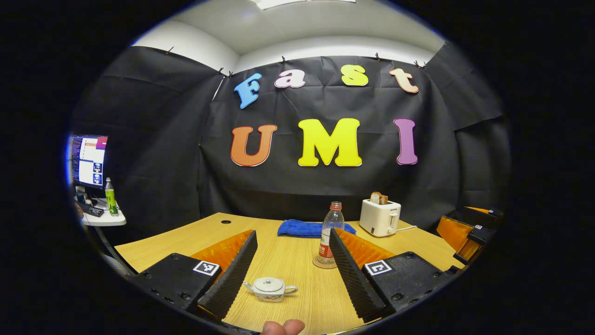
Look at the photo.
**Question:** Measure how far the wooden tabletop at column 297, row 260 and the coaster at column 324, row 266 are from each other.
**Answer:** Around 8.5 cm, point to point.

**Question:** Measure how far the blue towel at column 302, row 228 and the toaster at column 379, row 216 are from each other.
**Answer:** Around 32.6 cm, point to point.

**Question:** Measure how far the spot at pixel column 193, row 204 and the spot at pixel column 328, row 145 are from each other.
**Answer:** Around 95.7 cm, point to point.

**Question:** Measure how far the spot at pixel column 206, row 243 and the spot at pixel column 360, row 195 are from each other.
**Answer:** Around 73.2 cm, point to point.

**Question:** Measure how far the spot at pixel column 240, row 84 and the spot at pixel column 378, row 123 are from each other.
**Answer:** Around 105.6 cm, point to point.

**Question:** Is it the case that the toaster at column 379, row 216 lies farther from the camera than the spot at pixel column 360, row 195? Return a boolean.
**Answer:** False

